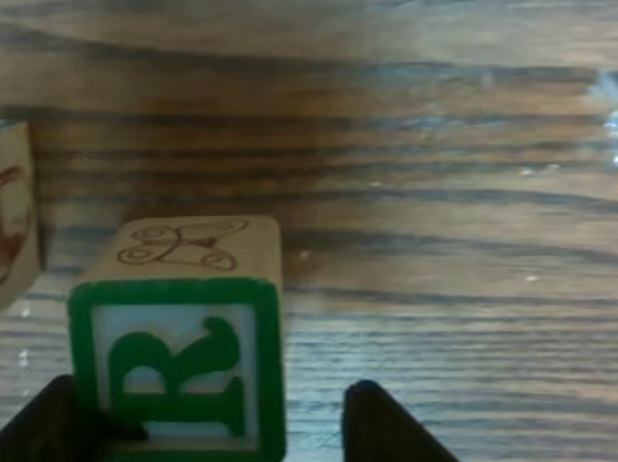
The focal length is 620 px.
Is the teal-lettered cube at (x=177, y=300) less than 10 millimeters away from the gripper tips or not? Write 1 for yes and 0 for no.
0
